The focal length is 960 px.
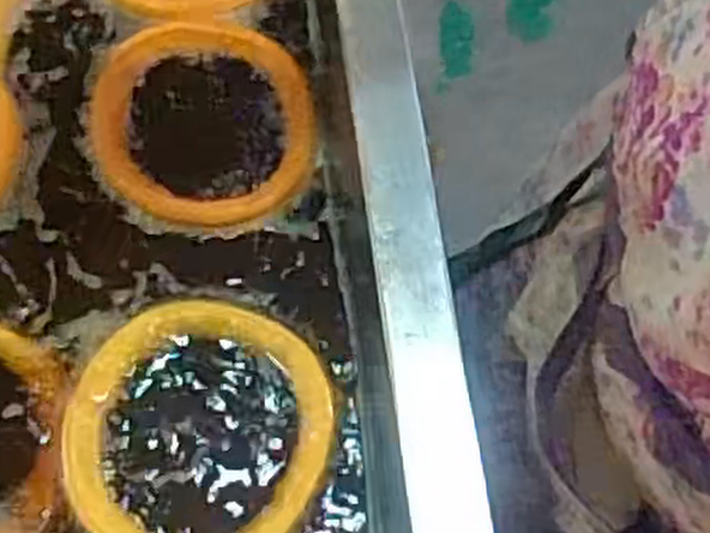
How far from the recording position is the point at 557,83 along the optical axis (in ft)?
5.077

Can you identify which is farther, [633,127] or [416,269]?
[416,269]

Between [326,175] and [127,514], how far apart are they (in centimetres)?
25.4

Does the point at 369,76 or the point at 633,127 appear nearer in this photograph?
the point at 633,127

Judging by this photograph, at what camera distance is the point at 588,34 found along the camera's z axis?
61.79 inches

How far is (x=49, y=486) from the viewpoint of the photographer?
57.1 cm

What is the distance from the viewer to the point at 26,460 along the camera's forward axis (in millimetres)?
575

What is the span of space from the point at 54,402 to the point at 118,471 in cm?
6.1

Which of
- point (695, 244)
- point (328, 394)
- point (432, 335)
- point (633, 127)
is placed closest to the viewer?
point (695, 244)

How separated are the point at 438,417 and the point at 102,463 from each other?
204 millimetres

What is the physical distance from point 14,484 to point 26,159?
22.2 cm

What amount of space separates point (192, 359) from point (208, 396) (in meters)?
0.025

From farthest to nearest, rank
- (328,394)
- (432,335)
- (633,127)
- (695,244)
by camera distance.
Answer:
(328,394) → (432,335) → (633,127) → (695,244)

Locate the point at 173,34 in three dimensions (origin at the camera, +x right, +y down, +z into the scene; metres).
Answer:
(-0.130, -0.167, 0.672)

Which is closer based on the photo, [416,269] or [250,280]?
[416,269]

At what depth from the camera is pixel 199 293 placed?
616mm

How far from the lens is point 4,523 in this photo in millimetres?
561

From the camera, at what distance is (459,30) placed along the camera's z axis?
157.2 centimetres

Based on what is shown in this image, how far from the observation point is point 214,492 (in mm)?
572

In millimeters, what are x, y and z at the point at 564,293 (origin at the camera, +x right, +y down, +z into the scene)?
(104, 13, 494)

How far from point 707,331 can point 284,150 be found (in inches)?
17.86

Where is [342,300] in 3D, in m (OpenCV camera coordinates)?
(-0.009, 0.022, 0.626)

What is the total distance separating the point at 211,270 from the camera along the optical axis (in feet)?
2.042
